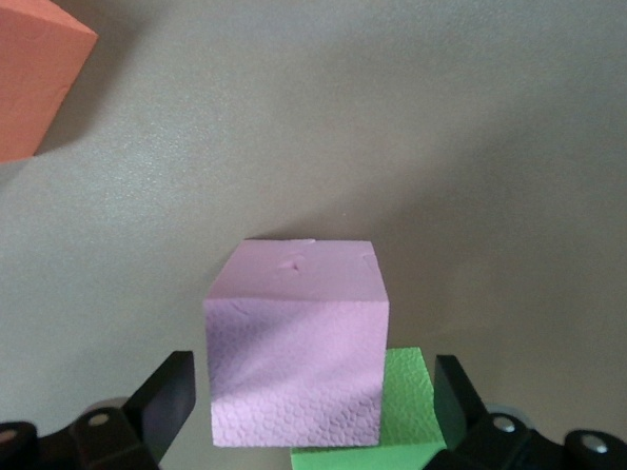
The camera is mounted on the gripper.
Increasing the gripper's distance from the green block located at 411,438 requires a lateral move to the left.
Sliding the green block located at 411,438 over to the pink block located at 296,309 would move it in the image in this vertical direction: up.
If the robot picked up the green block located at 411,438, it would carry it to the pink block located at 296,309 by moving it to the left in the frame.
